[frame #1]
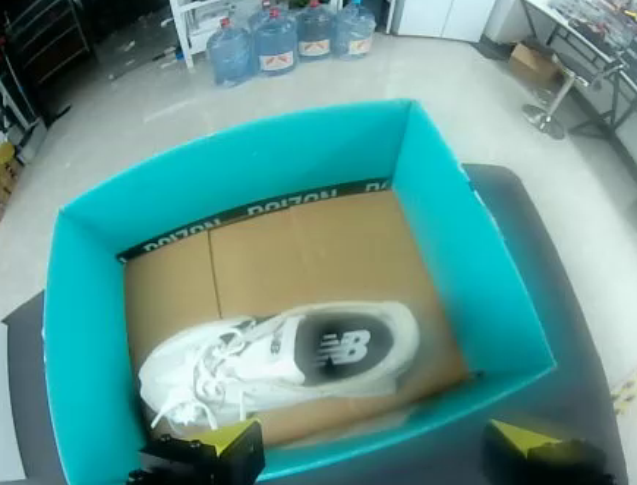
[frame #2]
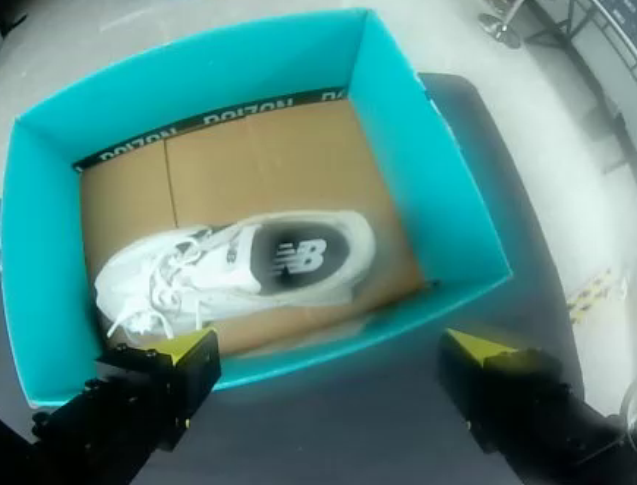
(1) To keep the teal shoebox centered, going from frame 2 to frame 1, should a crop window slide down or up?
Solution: down
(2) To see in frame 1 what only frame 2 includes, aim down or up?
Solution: down
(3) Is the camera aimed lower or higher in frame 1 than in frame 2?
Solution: higher
